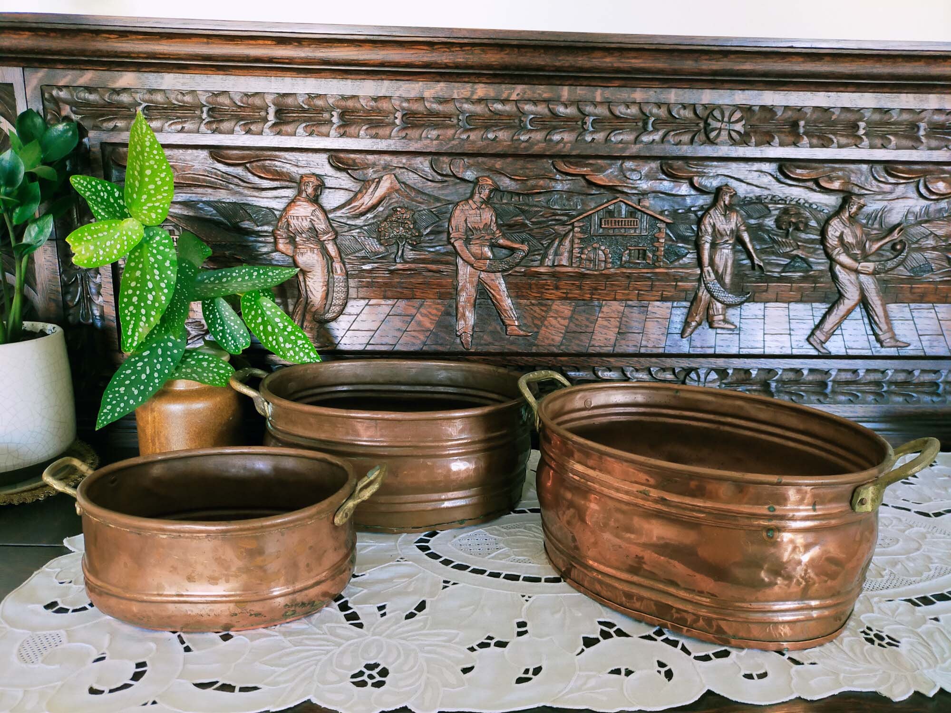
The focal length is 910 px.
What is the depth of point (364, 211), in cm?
104.9
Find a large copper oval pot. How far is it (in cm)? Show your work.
Pixel: (713, 508)
Endpoints: (539, 468), (873, 543)
Span in the image = √((873 - 539)² + (543 - 468)²) = 342 px
Actual span ≈ 26.9 cm
Depth = focal length · actual span / span in the image = 910 · 26.9 / 342 = 71.6 cm
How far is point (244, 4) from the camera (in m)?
1.03
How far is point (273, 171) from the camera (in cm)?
103.1
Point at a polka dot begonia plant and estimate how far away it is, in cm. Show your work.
Pixel: (172, 284)
Endpoints: (101, 178), (226, 381)
Span in the image = √((226 - 101)² + (381 - 178)²) = 238 px
Actual span ≈ 23.2 cm
Depth = focal length · actual span / span in the image = 910 · 23.2 / 238 = 88.7 cm
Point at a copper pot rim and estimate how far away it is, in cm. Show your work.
Pixel: (712, 470)
Endpoints: (538, 413), (892, 465)
Span in the image = √((892 - 538)² + (465 - 413)²) = 358 px
Actual span ≈ 27.0 cm
Depth = focal length · actual span / span in the image = 910 · 27.0 / 358 = 68.6 cm
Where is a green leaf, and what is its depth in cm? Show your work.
Pixel: (146, 285)
Endpoints: (128, 351), (161, 228)
Span in the image = √((161 - 128)² + (351 - 228)²) = 127 px
Actual span ≈ 12.1 cm
Depth = focal length · actual span / span in the image = 910 · 12.1 / 127 = 86.7 cm
